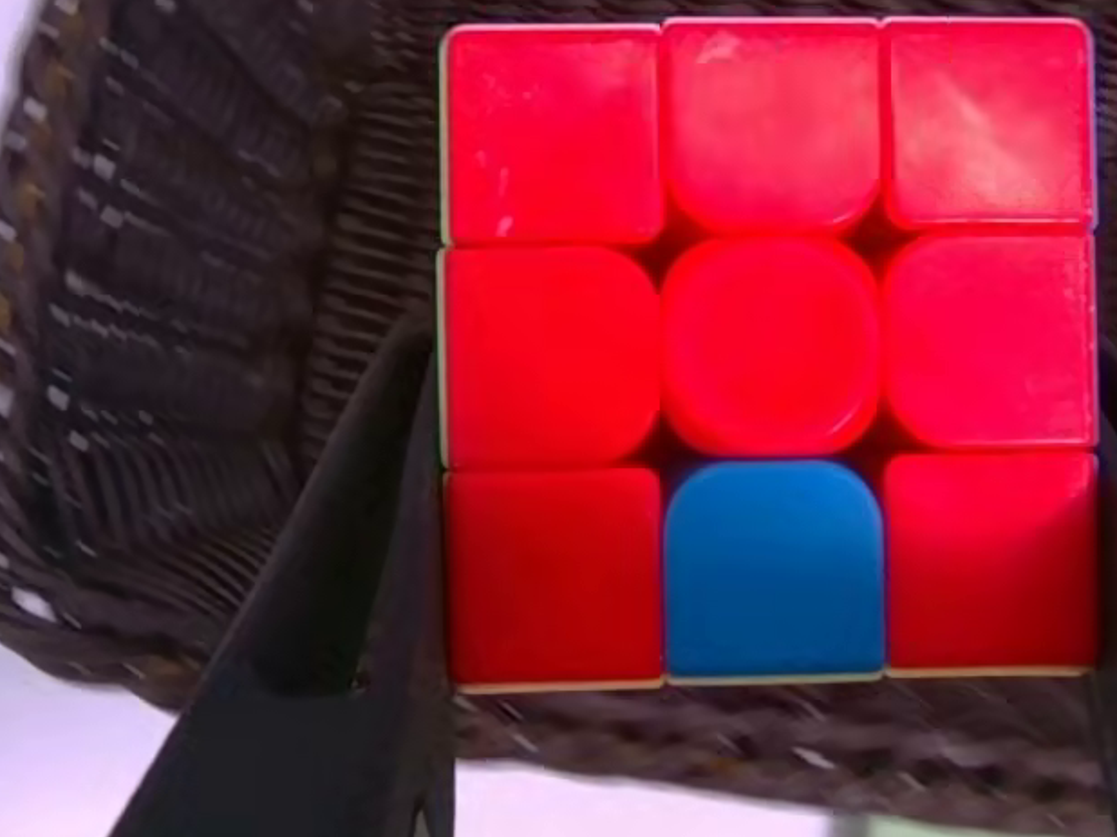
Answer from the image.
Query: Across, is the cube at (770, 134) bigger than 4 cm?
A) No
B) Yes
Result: A
